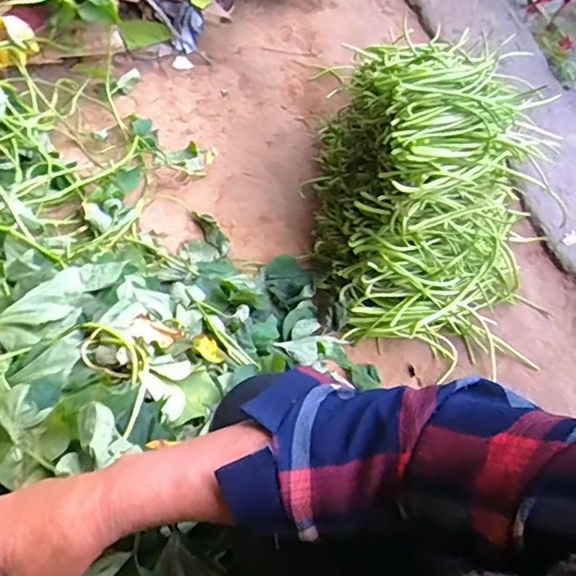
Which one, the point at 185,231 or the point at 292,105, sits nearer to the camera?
the point at 185,231

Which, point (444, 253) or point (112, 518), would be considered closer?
point (112, 518)

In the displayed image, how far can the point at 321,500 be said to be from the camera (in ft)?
1.086

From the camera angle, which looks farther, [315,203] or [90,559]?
[315,203]

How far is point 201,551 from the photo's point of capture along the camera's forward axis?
0.478 m

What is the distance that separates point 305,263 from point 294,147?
315 millimetres

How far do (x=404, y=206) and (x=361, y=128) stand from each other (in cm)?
17.5

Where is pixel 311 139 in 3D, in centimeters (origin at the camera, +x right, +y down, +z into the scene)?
(5.2, -32.6, 114.9)

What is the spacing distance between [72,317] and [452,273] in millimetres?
621

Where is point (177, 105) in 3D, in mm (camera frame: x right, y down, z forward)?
(-248, -410, 1182)

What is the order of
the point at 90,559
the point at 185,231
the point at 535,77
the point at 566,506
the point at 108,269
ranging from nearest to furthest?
the point at 566,506 → the point at 90,559 → the point at 108,269 → the point at 185,231 → the point at 535,77

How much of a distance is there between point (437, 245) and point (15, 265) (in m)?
0.677

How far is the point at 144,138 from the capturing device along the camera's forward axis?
3.629ft

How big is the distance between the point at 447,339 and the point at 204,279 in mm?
446

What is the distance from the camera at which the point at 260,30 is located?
1.296 meters

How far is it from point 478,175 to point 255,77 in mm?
638

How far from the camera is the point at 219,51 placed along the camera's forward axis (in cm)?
125.7

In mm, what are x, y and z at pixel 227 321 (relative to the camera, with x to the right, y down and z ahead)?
(-95, 52, 831)

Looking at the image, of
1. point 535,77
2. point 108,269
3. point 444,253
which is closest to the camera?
point 108,269

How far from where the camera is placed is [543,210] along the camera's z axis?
3.669 feet

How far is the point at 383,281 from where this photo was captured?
0.922 meters

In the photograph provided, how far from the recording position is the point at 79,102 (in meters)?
1.127

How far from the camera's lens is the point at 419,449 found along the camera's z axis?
313 mm
